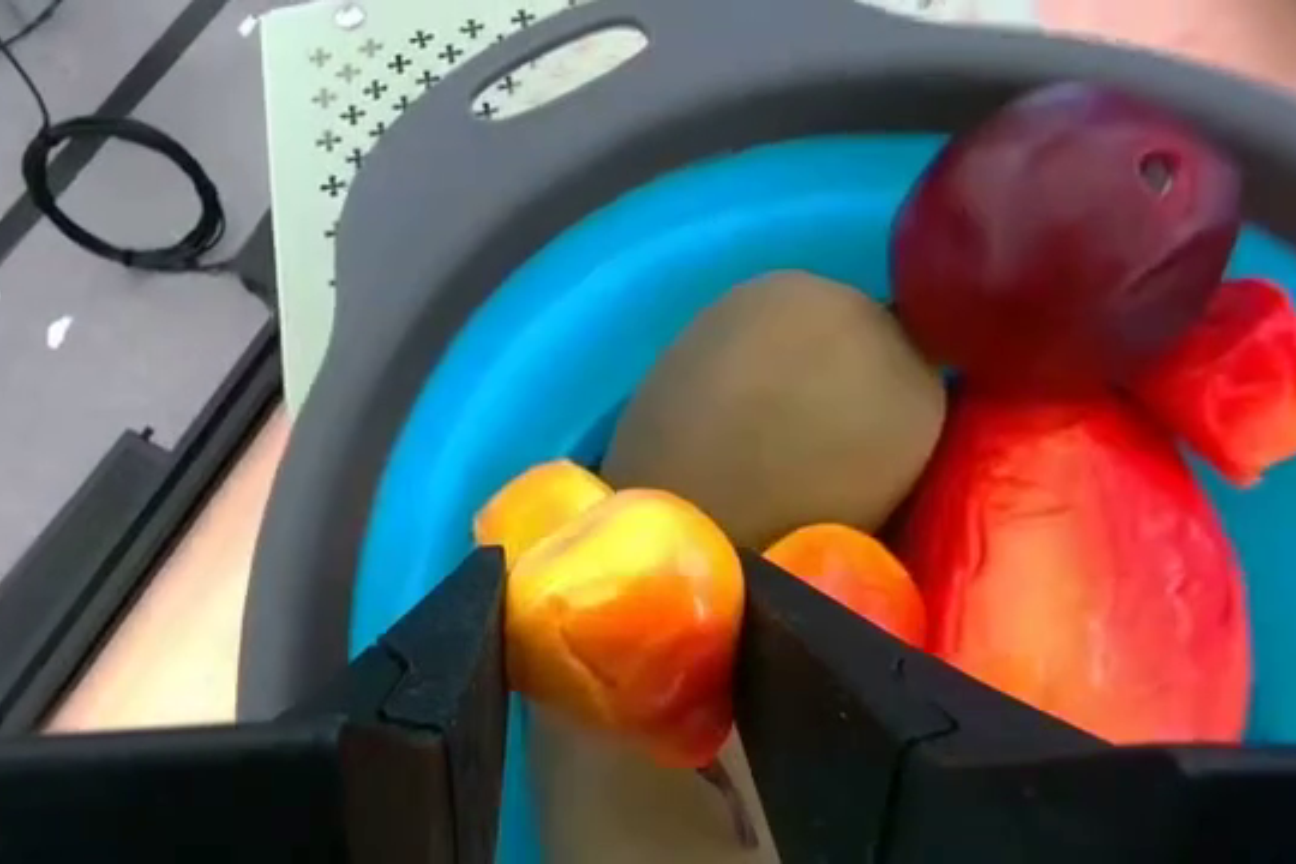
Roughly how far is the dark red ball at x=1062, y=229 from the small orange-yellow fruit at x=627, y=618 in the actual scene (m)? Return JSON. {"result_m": 0.084}
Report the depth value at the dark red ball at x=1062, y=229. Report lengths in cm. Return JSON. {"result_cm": 10.9}
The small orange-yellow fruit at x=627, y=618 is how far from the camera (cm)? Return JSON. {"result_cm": 8.5}
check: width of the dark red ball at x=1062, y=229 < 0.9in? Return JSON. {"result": false}
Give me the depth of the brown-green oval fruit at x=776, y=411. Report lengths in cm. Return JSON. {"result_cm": 13.2}
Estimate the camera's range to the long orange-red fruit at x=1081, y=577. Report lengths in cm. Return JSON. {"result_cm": 12.2}
